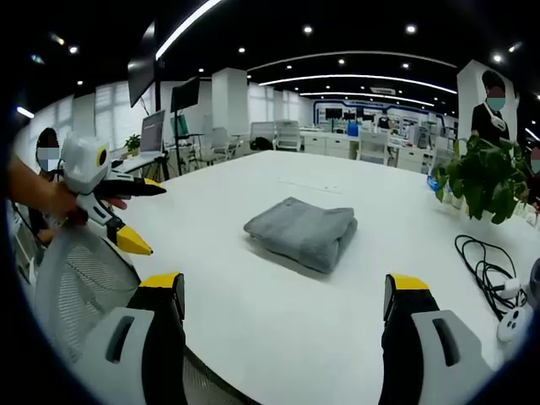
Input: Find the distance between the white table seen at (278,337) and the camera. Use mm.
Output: 174
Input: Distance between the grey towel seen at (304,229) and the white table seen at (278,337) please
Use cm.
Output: 20.4
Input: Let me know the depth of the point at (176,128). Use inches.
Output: 66.9
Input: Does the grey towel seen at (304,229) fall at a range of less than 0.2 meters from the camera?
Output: No
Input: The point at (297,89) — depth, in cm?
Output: 583.4
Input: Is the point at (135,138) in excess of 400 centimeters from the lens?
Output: No
